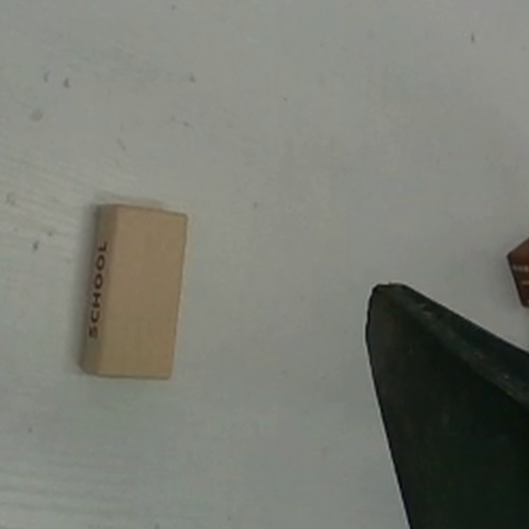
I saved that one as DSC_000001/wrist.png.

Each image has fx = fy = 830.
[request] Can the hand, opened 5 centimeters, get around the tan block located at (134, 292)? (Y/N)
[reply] Y
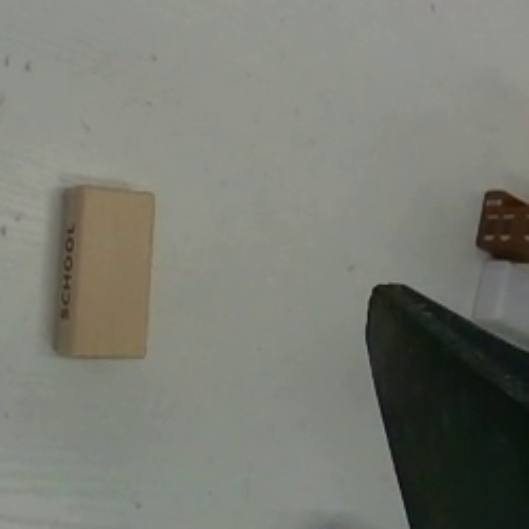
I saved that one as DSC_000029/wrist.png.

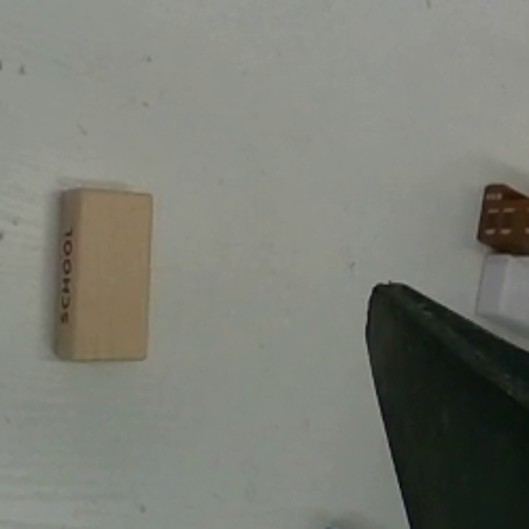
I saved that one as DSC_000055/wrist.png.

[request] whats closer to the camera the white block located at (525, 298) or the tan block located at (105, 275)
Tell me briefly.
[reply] Pretty sure it's the tan block.
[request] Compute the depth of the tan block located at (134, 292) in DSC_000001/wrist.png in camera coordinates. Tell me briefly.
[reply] Roughly 28.8 centimeters.
